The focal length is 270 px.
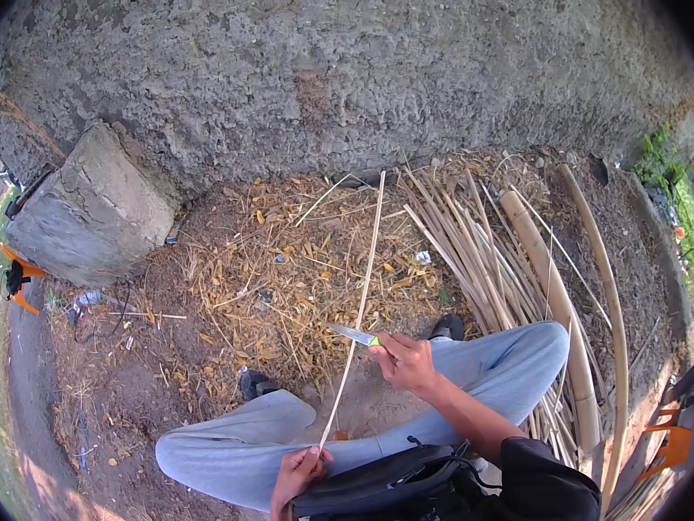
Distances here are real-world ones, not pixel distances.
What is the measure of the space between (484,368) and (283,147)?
90.1 cm

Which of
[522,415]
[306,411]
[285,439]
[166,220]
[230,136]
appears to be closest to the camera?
[522,415]

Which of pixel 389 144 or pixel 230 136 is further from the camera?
pixel 389 144

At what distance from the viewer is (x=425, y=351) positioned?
16.02 inches

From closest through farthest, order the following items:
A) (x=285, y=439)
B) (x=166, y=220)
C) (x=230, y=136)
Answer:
1. (x=285, y=439)
2. (x=230, y=136)
3. (x=166, y=220)

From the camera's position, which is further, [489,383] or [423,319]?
[423,319]

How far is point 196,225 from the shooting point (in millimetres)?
887

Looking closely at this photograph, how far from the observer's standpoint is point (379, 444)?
0.406 meters

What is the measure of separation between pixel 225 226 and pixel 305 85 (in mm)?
571

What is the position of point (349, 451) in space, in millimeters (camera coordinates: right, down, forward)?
(10, 354, 405)

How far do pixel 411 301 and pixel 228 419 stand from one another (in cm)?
65.1

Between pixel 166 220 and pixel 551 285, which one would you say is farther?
pixel 166 220

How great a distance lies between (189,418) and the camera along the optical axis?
0.704 meters

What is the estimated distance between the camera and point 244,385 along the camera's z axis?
2.470ft

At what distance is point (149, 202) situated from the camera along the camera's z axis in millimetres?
781

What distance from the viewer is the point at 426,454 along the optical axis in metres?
0.268

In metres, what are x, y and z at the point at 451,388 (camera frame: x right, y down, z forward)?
(0.181, 0.218, 0.398)

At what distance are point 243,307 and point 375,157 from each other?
74.7 centimetres

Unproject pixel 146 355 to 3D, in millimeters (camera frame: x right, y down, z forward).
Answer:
(-746, 359, 749)

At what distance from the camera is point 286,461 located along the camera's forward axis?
0.349 meters

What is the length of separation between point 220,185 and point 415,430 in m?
1.005

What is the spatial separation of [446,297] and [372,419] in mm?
457

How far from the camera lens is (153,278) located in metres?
0.849
